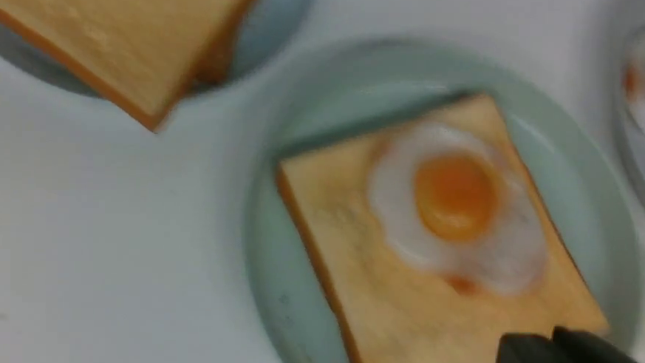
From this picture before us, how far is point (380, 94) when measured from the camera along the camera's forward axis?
0.34m

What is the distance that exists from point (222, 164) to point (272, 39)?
71 mm

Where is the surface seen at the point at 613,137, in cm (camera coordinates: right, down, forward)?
(15.2, -2.3, 36.2)

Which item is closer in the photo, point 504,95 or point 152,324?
point 152,324

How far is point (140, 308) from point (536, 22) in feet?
0.85

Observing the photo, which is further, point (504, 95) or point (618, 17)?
point (618, 17)

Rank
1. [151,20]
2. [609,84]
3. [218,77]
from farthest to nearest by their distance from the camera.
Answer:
1. [609,84]
2. [218,77]
3. [151,20]

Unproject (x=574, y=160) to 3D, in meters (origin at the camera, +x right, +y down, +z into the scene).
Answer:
(0.125, -0.010, 0.341)

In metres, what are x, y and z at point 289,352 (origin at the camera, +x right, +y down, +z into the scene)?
(-0.014, 0.074, 0.285)

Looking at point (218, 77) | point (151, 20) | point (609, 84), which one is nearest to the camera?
point (151, 20)

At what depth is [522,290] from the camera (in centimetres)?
30.4

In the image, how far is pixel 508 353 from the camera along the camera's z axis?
0.11 meters

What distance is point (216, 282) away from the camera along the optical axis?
0.976ft

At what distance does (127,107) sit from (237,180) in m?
0.07

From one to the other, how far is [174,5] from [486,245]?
0.17 m

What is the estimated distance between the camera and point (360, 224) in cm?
30.0

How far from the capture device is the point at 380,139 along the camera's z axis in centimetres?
31.8

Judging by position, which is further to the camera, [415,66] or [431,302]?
[415,66]

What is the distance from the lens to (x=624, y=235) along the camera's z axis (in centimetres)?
32.6

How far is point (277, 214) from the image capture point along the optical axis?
30.9 centimetres

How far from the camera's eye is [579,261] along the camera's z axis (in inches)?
13.02

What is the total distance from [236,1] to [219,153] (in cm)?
7.0

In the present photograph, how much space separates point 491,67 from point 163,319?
0.20 metres
